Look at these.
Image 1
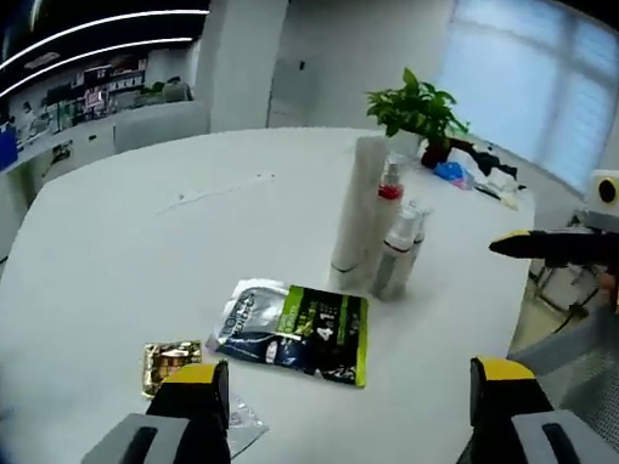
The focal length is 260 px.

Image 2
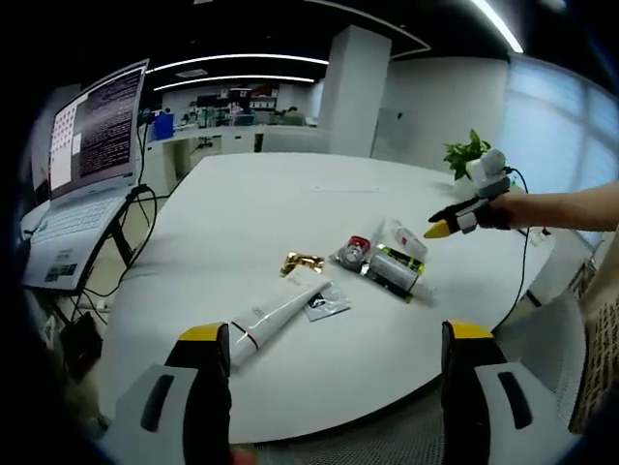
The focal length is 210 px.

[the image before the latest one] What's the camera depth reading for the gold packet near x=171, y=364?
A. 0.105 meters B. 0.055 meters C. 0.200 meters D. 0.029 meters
C

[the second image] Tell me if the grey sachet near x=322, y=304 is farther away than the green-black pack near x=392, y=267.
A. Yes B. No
B

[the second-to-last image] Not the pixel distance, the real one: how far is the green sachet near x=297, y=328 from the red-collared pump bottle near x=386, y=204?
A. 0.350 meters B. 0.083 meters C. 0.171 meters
C

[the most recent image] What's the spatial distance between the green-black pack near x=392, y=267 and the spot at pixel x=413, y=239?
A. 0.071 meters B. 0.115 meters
B

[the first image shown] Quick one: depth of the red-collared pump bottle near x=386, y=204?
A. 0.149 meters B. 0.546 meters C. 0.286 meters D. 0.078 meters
C

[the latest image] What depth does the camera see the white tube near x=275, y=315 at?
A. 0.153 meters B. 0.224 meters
B

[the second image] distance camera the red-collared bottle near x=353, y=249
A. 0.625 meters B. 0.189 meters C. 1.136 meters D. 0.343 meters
D

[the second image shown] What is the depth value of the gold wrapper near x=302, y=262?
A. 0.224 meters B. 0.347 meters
B

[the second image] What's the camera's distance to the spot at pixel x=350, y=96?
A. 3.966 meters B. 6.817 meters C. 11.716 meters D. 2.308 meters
D

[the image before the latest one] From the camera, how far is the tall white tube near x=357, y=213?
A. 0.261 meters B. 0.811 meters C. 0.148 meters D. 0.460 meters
A

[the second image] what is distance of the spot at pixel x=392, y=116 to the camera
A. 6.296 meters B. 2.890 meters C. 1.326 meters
B

